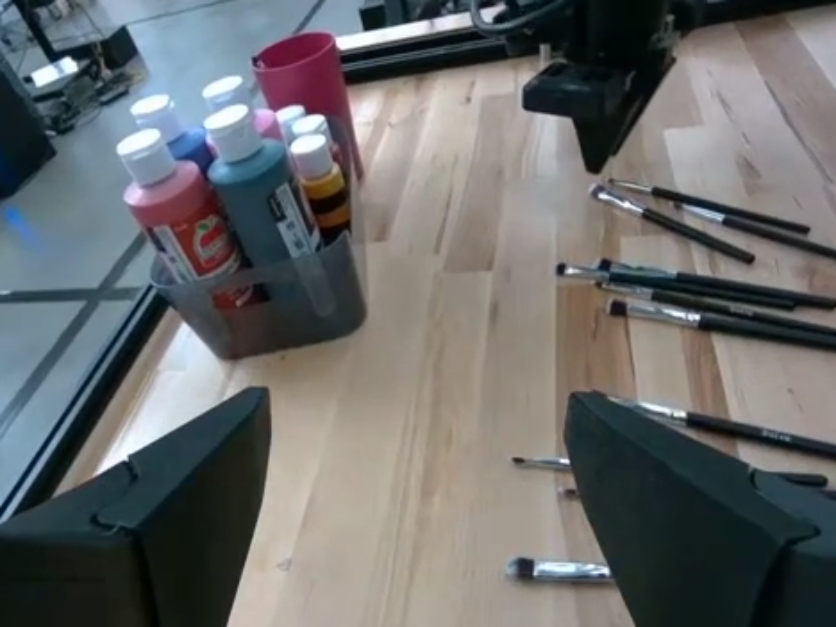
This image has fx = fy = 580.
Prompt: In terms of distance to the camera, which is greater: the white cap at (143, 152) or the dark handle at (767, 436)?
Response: white cap

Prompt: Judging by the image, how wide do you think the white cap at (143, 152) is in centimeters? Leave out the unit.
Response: 2.6

